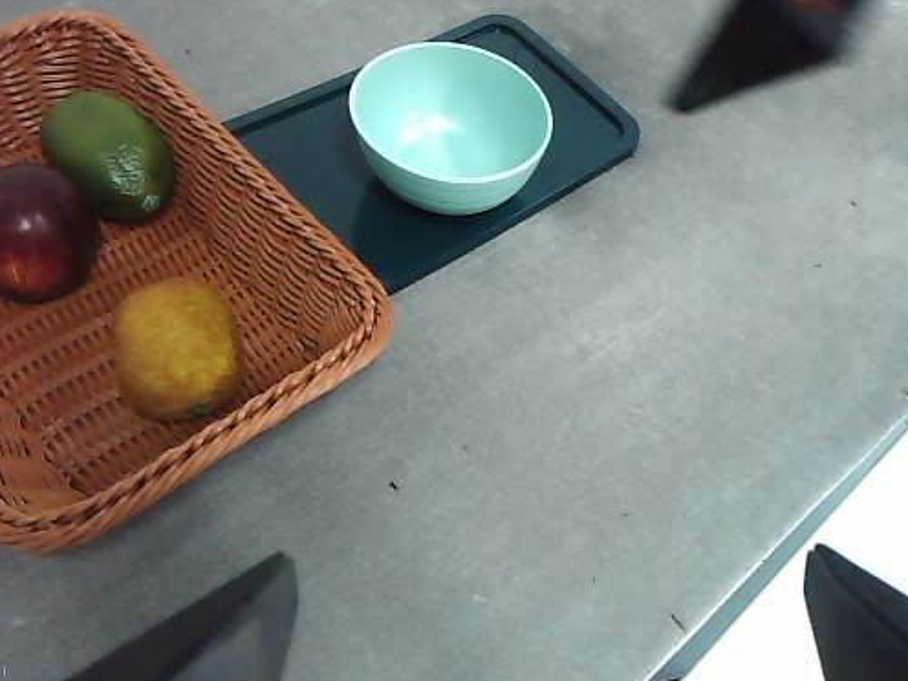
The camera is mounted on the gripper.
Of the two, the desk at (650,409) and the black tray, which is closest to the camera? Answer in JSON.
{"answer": "desk"}
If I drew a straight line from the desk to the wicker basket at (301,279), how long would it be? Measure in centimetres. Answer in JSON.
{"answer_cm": 20.5}
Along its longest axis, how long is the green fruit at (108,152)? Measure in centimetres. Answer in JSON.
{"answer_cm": 7.4}
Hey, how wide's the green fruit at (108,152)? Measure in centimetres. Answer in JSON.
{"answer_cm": 4.8}
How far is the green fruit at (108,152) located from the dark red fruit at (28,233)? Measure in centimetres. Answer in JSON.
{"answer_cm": 6.2}
